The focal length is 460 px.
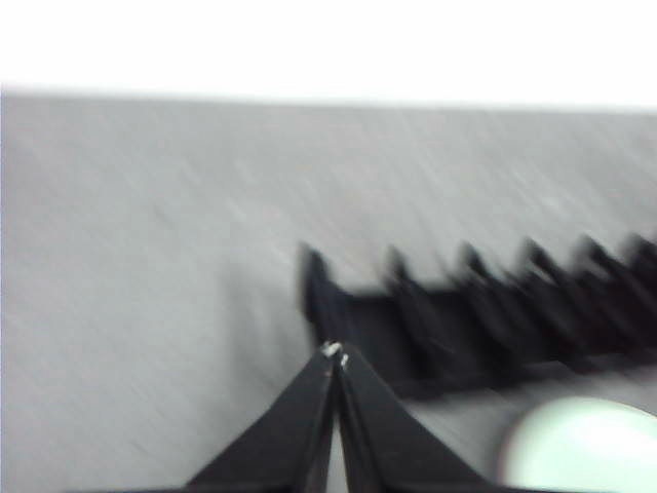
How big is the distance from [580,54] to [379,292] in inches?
23.11

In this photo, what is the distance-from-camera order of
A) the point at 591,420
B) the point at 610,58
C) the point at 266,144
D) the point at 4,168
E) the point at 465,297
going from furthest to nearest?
the point at 610,58 → the point at 266,144 → the point at 4,168 → the point at 465,297 → the point at 591,420

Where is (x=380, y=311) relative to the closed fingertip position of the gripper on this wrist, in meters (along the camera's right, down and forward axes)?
(0.041, 0.033, 0.323)

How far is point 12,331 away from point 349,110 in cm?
54.0

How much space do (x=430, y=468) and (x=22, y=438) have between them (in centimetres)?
36.3

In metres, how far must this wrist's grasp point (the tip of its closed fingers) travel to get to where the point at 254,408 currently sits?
0.271

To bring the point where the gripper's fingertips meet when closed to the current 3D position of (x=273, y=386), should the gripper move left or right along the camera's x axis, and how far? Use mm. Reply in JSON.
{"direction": "left", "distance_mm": 52}

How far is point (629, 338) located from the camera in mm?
441

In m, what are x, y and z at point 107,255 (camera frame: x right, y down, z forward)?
(-0.224, 0.008, 0.460)

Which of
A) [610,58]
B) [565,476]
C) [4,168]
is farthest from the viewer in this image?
[610,58]

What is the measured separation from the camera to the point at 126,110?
649 mm

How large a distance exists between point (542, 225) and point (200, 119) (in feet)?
1.583

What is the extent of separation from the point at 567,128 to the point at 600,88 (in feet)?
0.354

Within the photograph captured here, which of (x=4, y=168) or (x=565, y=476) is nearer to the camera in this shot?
(x=565, y=476)

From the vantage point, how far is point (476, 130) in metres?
0.748

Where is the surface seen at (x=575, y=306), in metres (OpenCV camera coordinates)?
(0.216, 0.054, 0.423)

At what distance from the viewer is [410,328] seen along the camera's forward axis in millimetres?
426

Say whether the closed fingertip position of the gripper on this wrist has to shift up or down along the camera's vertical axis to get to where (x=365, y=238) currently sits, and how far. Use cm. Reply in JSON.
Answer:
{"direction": "up", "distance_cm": 3.9}

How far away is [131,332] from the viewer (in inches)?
15.79

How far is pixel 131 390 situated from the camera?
36.4cm

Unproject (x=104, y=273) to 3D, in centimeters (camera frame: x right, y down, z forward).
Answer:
(-21.9, 2.5, 44.2)

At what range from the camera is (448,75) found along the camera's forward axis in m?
0.763

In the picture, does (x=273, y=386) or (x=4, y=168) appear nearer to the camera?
(x=273, y=386)

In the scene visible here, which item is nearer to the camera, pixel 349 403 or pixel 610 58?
pixel 349 403

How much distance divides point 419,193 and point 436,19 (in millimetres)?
291

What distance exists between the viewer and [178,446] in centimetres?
33.9

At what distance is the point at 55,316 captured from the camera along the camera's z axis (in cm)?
40.2
